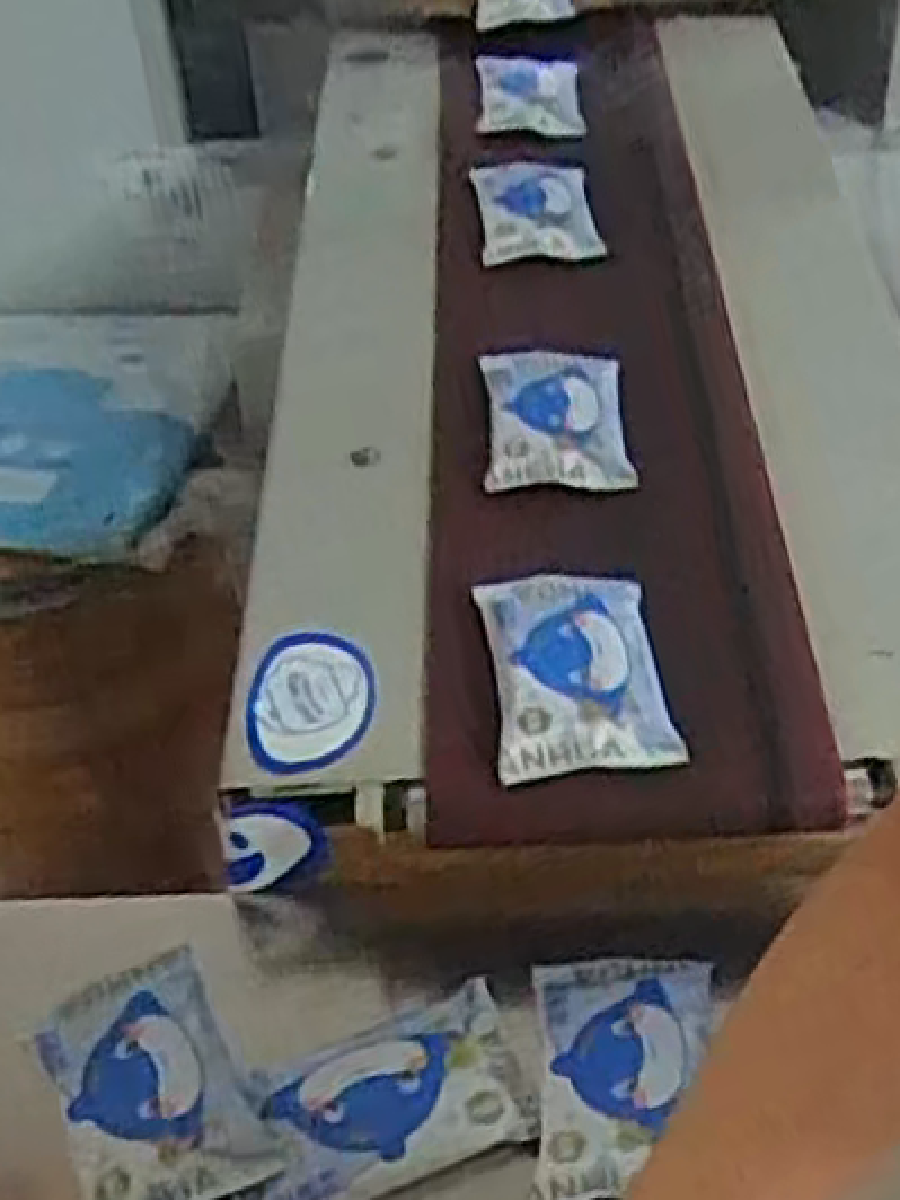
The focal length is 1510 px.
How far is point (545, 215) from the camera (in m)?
1.136
